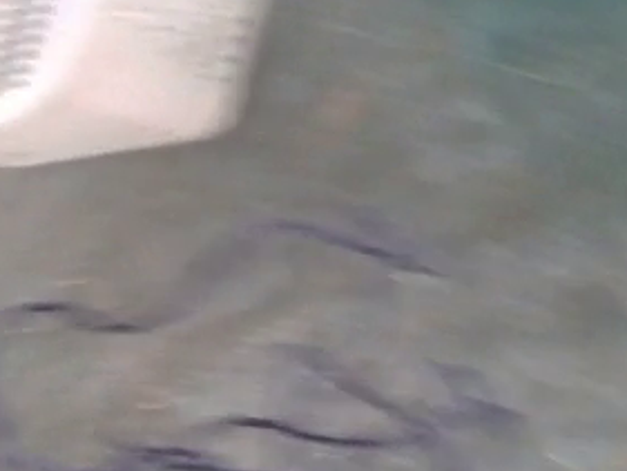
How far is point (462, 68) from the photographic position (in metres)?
0.31

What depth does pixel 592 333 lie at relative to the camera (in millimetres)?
247

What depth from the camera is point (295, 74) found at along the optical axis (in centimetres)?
37.7

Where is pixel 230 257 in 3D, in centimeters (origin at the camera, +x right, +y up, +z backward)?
(-3.4, -0.9, -36.5)

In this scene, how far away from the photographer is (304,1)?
0.39 m

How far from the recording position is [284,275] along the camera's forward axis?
1.116 feet

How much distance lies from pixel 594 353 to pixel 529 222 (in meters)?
0.05

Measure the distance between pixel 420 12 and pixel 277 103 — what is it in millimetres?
76

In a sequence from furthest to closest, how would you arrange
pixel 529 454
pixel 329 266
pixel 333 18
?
pixel 333 18 > pixel 329 266 > pixel 529 454

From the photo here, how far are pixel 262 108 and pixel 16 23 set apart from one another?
22.4cm

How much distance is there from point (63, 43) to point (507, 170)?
0.508 feet

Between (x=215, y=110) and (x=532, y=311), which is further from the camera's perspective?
(x=215, y=110)

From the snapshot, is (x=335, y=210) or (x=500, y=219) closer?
(x=500, y=219)

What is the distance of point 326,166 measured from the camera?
0.34 metres

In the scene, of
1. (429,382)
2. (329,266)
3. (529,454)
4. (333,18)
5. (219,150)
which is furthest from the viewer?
(219,150)

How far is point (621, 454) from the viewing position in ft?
0.75

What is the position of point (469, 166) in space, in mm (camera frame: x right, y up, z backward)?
(53, 23, -296)

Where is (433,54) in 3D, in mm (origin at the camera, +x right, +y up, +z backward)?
(45, 67, -324)

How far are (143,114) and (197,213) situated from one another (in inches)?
2.17

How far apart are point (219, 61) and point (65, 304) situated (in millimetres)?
153

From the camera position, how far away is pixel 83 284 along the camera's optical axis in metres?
0.44

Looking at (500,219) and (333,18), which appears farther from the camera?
(333,18)

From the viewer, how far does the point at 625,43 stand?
27.0 centimetres
